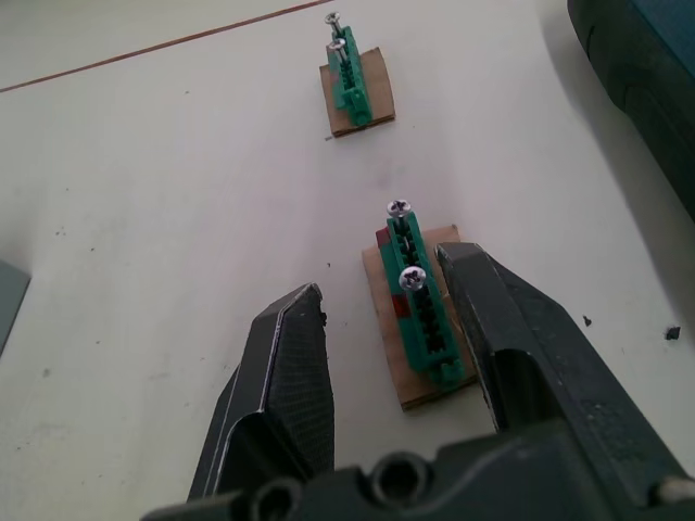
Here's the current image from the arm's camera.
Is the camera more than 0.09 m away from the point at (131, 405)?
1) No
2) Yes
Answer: 2
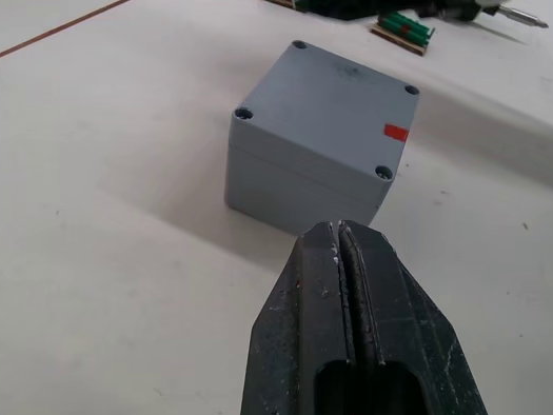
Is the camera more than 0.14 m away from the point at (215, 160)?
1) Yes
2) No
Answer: 1
